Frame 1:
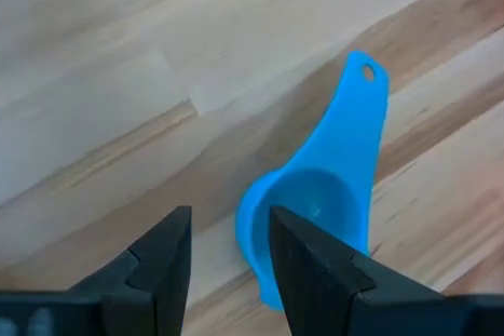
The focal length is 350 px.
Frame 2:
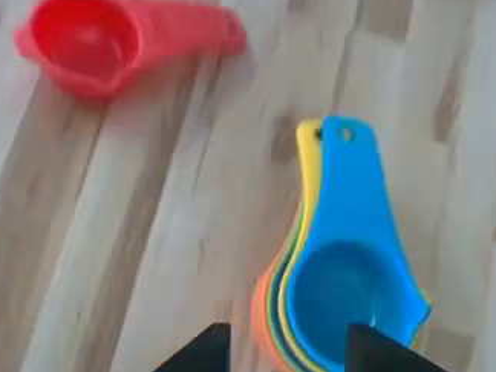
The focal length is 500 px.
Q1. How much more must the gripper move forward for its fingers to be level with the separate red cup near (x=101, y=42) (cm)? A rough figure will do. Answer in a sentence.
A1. Along the gripper's pointing direction, the separate red cup near (x=101, y=42) lies ahead of the fingertips by 22 cm.

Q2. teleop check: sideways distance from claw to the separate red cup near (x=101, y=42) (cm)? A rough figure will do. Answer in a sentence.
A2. To be in line with the separate red cup near (x=101, y=42), the fingertips should slide 10 cm left.

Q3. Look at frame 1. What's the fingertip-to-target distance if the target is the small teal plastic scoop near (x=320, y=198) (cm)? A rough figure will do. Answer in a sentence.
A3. Measured from the fingertips, the small teal plastic scoop near (x=320, y=198) is 9 cm away.

